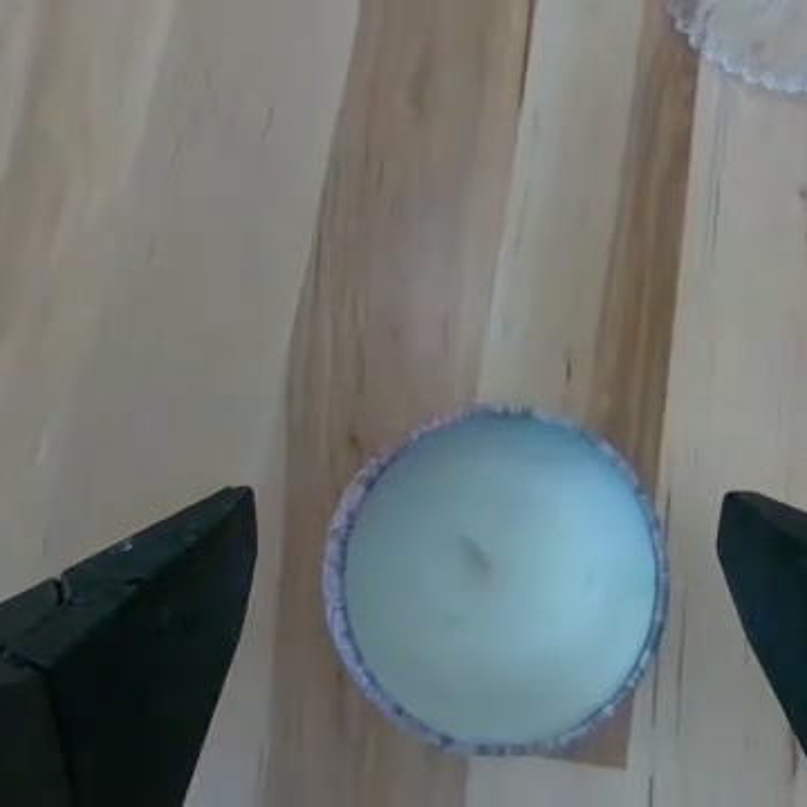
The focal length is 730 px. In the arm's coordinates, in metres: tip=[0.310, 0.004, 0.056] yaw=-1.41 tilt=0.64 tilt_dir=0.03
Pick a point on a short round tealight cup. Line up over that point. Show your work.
Short round tealight cup: pixel (492, 574)
Going straight down, the gripper lands at: (467, 551)
Offset right in the picture ~ 0.004 m
Offset up in the picture ~ -0.004 m
Picture right, in the arm's axes = (cos(yaw), sin(yaw)) = (cos(-1.41), sin(-1.41)) = (0.160, -0.987)
Picture up, in the arm's axes = (-sin(yaw), cos(yaw)) = (0.987, 0.160)
Move = offset right * picture right + offset up * picture up = 0.004 * (0.160, -0.987) + (-0.004) * (0.987, 0.160) = (-0.003, -0.005) m
Target = tip + move = (0.310, 0.004) + (-0.003, -0.005) = (0.307, -0.001) m
Length of the move = sqrt((-0.003)**2 + (-0.005)**2) = 0.006 m
Lined up before moving (within 0.02 m)? 0.006 < 0.02, so yes
